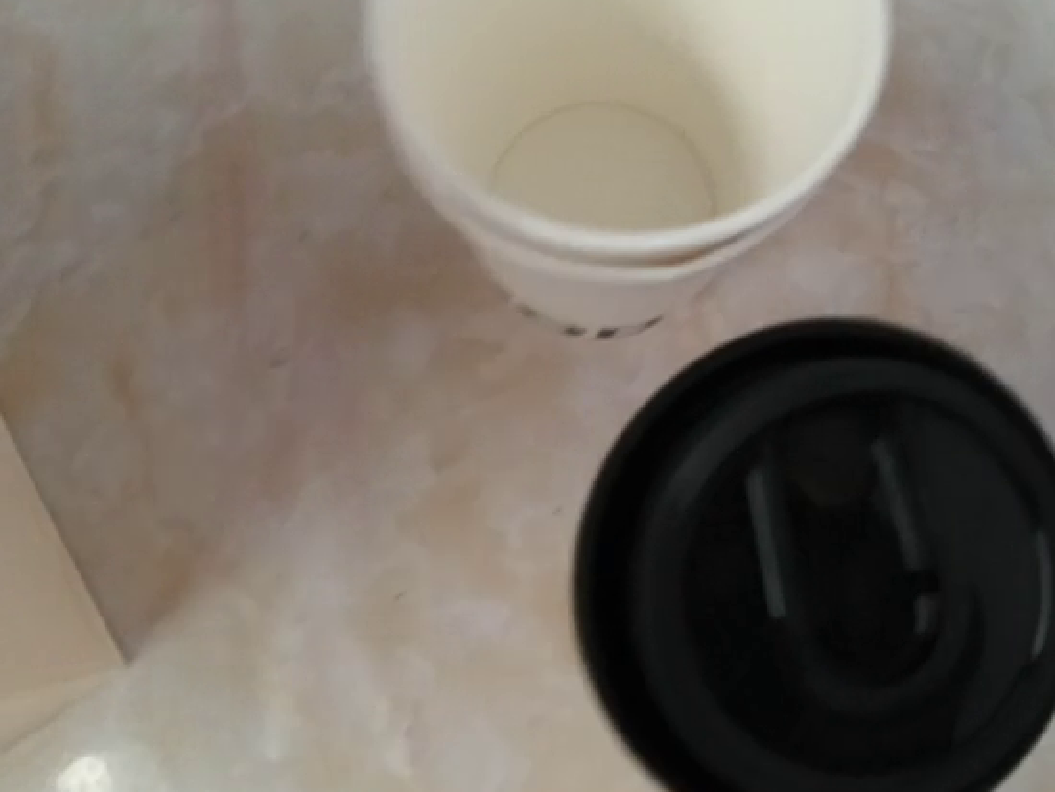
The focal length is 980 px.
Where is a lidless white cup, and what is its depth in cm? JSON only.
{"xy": [624, 102], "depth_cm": 26.7}
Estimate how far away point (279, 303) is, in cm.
27.2
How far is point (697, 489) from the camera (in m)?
0.149
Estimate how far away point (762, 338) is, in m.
0.164
